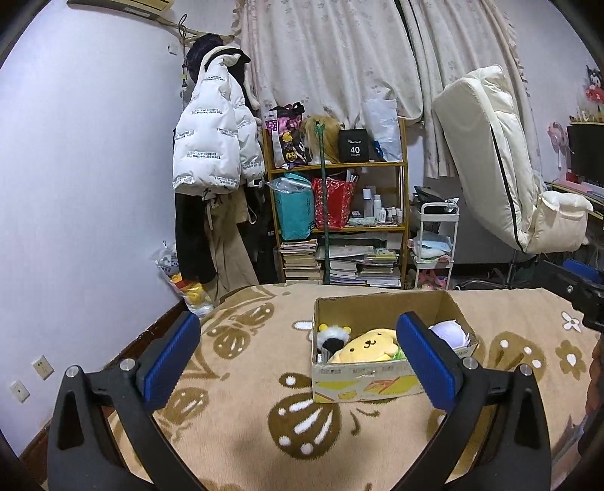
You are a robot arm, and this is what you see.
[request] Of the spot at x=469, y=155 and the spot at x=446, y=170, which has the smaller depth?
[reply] the spot at x=469, y=155
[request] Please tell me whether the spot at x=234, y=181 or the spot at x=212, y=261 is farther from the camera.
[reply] The spot at x=212, y=261 lies farther out.
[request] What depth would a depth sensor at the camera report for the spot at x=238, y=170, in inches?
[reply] 35.4 inches or so.
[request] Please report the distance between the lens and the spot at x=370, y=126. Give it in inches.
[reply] Around 39.7 inches.
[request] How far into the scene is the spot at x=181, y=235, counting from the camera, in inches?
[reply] Roughly 40.6 inches.
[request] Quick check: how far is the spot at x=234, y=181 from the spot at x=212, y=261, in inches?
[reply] That's roughly 18.3 inches.
